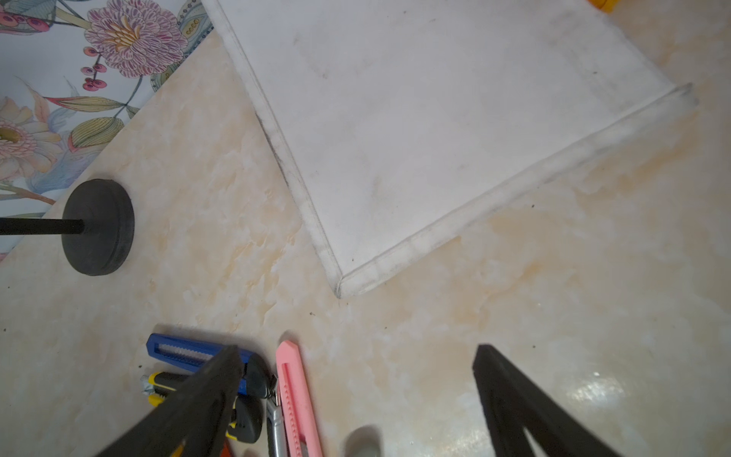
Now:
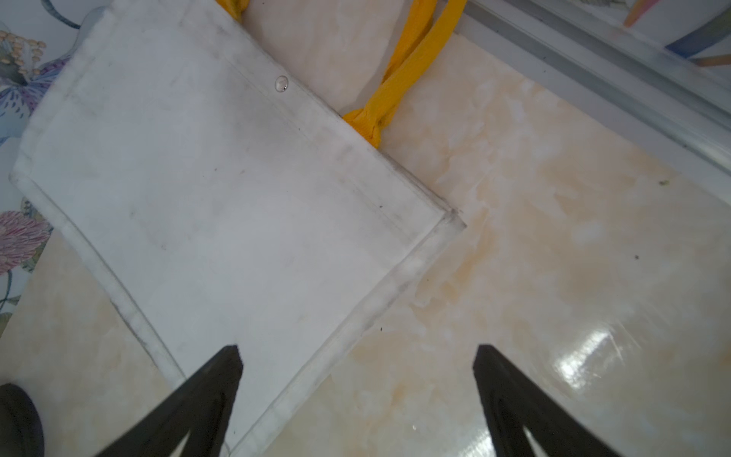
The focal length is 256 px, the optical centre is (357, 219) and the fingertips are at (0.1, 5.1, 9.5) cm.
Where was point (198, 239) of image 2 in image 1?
[364, 75]
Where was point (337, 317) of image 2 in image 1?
[508, 170]
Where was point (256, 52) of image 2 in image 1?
out of view
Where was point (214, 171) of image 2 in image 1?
[401, 13]
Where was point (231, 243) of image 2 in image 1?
[401, 85]
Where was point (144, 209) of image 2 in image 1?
[312, 37]
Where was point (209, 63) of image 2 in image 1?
out of view
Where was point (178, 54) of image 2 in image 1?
out of view
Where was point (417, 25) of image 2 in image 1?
out of view
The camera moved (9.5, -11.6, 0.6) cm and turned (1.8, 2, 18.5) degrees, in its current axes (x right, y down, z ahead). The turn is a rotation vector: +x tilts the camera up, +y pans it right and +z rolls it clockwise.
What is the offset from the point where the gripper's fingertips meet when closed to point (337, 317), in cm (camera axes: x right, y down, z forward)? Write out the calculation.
Same point in image 1: (508, 170)
Lens distortion: small
With the camera's turn undone = (508, 170) rotated by (-1.8, -2, -18.5) degrees = (474, 136)
Parallax in y = 136 − 317 = -181 px
Pixels from centre = 136 − 219 = -83 px
Depth = (focal length × move down − pixels from centre × move ahead) ÷ parallax = (256 × (-11.6) − (-83) × 0.6) ÷ (-181) = (-2969.6 − (-49.8)) ÷ (-181) = -2919.8 ÷ (-181) = 16.1 cm
Right of the camera ≈ -1.2 cm
Down from the camera ≈ 5.7 cm
Offset = (right, down, depth) − fingertips = (-1.2, 5.7, 16.1) − (0.1, 5.1, 9.5) = (-1.3, 0.6, 6.6) cm
Between the fingers? no
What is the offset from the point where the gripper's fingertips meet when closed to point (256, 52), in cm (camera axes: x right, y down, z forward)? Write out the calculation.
Same point in image 1: out of view, so can't triangulate
Depth ≈ 19.7 cm
Right of the camera ≈ -7.7 cm
Down from the camera ≈ -12.0 cm
Offset = (right, down, depth) − fingertips = (-7.7, -12.0, 19.7) − (0.1, 5.1, 9.5) = (-7.8, -17.1, 10.2) cm
Between the fingers? no
